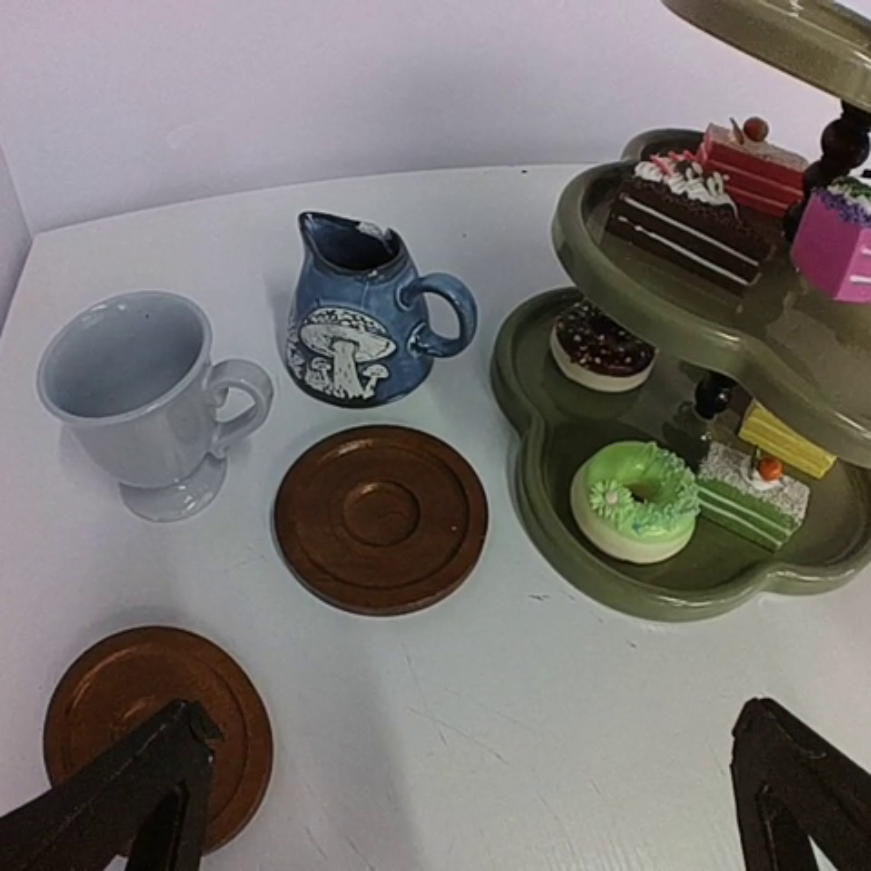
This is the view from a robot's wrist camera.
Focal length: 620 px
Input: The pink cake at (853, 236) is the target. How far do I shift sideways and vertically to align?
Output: Right 0.144 meters, then up 0.068 meters
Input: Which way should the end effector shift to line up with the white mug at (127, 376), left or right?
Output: Left
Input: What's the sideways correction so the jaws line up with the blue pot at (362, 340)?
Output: Left 0.063 meters
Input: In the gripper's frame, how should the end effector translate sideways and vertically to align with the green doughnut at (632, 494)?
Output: Right 0.081 meters, then down 0.077 meters
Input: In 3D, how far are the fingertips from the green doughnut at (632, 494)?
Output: 0.231 meters
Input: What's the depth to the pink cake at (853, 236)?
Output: 0.197 meters
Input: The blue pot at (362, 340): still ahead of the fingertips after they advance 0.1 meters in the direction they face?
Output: Yes
